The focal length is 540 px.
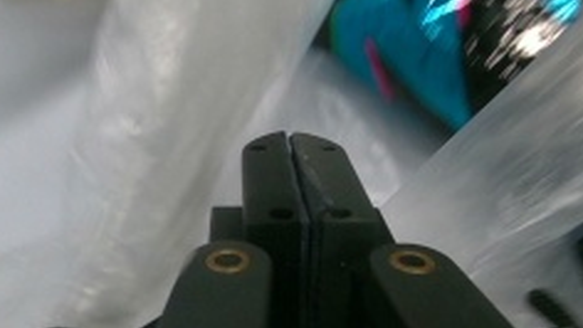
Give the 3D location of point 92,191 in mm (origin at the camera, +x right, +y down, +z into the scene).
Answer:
(-67, 9, 176)

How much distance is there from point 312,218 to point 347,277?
11 millimetres

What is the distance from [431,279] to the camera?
0.236 feet

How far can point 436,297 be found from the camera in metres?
0.068

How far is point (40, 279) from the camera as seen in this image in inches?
6.38

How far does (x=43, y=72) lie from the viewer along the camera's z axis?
0.634ft

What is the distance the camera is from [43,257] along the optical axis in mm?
165

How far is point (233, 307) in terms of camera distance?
0.218ft

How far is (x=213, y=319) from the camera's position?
64mm

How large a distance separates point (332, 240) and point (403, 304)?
19 mm

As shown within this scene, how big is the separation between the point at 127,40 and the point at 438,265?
0.532ft

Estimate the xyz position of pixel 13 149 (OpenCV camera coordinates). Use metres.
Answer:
(-0.096, -0.005, 0.179)

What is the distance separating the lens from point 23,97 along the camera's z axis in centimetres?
18.8

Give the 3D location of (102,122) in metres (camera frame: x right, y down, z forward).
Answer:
(-0.068, -0.015, 0.188)

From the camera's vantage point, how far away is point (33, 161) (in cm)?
17.8
